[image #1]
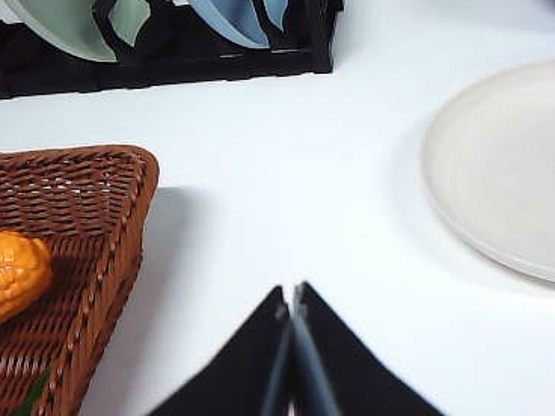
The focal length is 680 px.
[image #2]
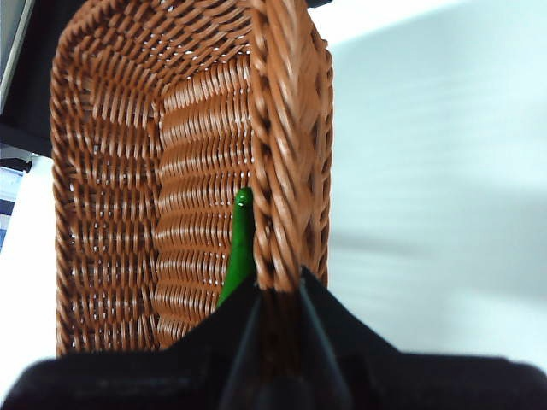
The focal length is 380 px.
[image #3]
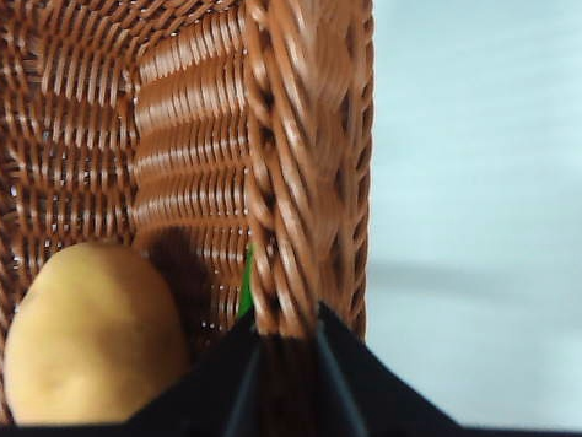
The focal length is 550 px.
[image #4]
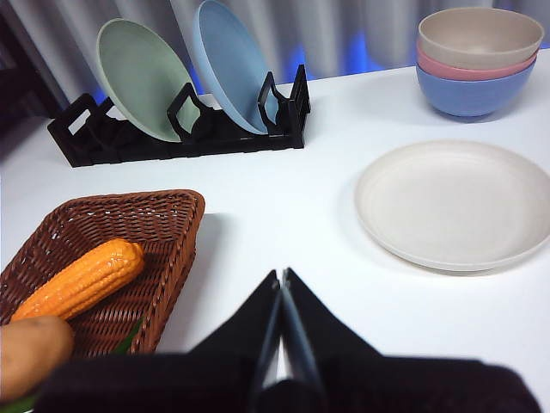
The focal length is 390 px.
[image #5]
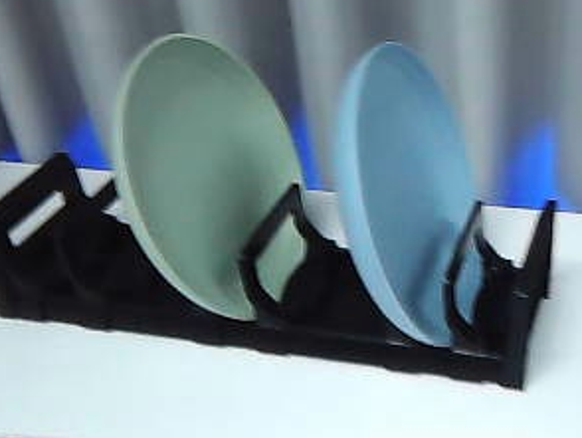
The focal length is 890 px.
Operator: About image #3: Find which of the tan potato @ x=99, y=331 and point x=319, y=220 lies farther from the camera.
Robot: The tan potato @ x=99, y=331
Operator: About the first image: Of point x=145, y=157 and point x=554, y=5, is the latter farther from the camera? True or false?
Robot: True
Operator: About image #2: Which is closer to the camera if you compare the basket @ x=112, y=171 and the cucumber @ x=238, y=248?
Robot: The cucumber
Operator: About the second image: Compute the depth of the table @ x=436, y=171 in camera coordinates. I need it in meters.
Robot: 0.288 metres
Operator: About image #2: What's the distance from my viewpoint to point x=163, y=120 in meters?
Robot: 0.263 metres
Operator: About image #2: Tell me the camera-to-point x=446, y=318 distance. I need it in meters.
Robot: 0.260 metres
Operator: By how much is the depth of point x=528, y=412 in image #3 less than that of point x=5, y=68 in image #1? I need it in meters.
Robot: 0.393 metres
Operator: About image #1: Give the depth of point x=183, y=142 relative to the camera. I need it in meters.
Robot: 0.551 metres
